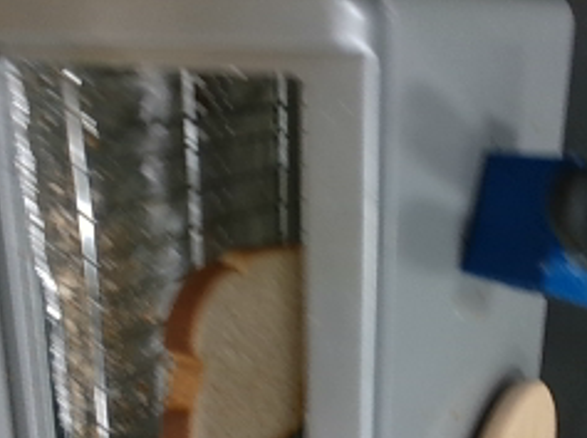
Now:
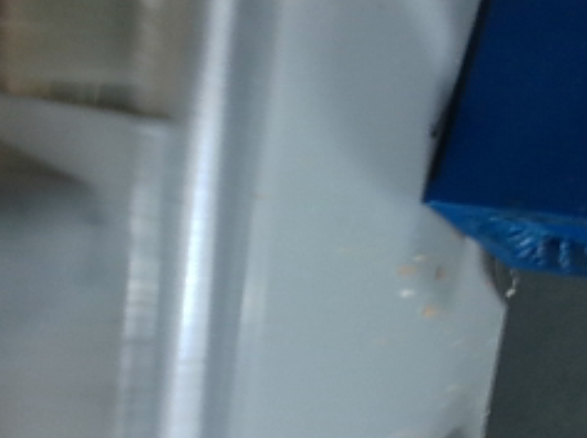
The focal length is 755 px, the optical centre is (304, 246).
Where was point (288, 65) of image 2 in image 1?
[389, 262]
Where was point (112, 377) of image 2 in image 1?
[341, 368]
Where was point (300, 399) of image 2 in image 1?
[408, 367]
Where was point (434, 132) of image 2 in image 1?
[465, 240]
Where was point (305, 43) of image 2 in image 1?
[394, 251]
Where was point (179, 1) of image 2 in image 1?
[353, 258]
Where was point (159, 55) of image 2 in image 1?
[348, 273]
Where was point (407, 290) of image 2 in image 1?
[458, 309]
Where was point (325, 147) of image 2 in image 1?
[407, 277]
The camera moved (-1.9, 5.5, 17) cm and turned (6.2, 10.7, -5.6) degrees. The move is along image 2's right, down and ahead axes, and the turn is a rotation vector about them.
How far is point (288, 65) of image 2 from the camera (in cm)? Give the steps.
Same point in image 1: (389, 262)
Lens distortion: small
With the camera's turn undone = (389, 262) rotated by (-6.2, -10.7, 5.6) degrees = (242, 346)
Parallax in y = 346 - 65 = 281 px
Pixels from centre = 346 - 246 = 100 px
Depth = (focal length × move down - pixels from centre × move ahead) / parallax = (755 × 5.5 - 100 × 17) / 281 = (4152.5 - 1700) / 281 = 2452.5 / 281 = 8.7 cm
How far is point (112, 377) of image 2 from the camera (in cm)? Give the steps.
Same point in image 1: (341, 368)
Lens distortion: small
With the camera's turn undone = (341, 368) rotated by (-6.2, -10.7, 5.6) degrees = (182, 452)
Parallax in y = 452 - 377 = 75 px
Pixels from centre = 452 - 246 = 206 px
Depth = (focal length × move down - pixels from centre × move ahead) / parallax = (755 × 5.5 - 206 × 17) / 75 = (4152.5 - 3502) / 75 = 650.5 / 75 = 8.7 cm
